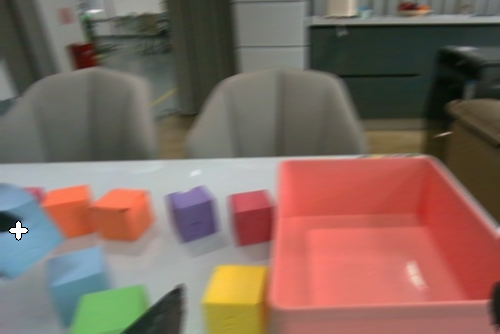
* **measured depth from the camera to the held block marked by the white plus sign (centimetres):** 35.8
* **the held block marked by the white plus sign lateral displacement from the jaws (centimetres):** 27.7 left
